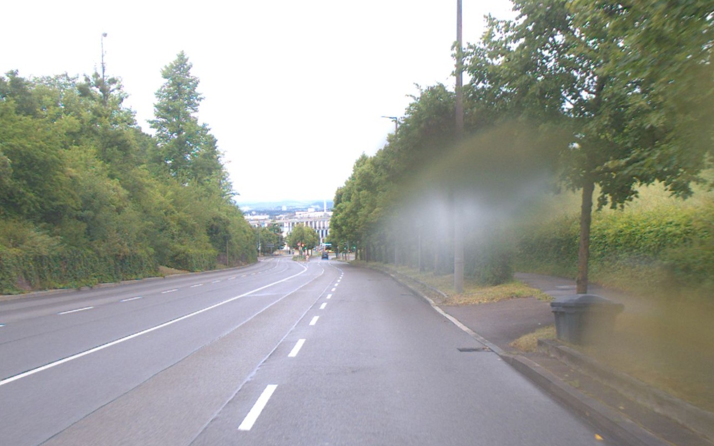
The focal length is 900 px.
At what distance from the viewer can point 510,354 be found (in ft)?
44.0

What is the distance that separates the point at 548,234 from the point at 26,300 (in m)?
20.0

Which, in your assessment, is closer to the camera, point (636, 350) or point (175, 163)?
point (636, 350)

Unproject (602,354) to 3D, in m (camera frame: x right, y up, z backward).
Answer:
(3.01, -1.54, -10.88)

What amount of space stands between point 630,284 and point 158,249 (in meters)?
34.9

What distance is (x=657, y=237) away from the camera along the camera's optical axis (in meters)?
22.7

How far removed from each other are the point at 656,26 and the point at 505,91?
29.1ft

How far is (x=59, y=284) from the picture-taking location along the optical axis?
110ft

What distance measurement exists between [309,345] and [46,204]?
22268mm

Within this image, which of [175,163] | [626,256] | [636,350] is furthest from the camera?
[175,163]

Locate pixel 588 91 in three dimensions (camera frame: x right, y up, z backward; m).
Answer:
(3.73, 2.02, -14.43)

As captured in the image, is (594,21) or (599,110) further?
(599,110)

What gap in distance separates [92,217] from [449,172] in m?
16.9

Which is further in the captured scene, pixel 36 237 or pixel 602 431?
pixel 36 237

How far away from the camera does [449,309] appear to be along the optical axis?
81.1 feet

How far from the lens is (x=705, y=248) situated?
10.2m

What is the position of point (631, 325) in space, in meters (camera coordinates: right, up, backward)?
(4.45, -1.59, -14.38)

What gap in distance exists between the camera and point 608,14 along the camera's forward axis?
8767mm

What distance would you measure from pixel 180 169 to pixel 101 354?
6422 cm

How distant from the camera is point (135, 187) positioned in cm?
5694

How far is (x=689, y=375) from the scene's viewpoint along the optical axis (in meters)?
8.86

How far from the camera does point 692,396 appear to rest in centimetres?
784

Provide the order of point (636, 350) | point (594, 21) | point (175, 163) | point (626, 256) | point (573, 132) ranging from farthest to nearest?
point (175, 163) > point (626, 256) > point (573, 132) > point (636, 350) > point (594, 21)
